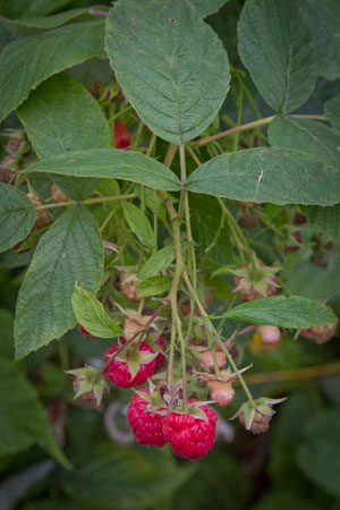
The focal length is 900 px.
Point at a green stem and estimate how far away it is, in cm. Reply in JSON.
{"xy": [218, 338], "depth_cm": 30.0}
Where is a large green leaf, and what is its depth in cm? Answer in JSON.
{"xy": [111, 167], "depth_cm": 29.2}
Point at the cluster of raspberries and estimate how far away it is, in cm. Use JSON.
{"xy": [158, 418], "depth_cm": 30.0}
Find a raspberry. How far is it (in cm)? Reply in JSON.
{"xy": [133, 364], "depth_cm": 30.8}
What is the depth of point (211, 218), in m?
0.375
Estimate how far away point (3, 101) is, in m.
0.347
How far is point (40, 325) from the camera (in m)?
0.311
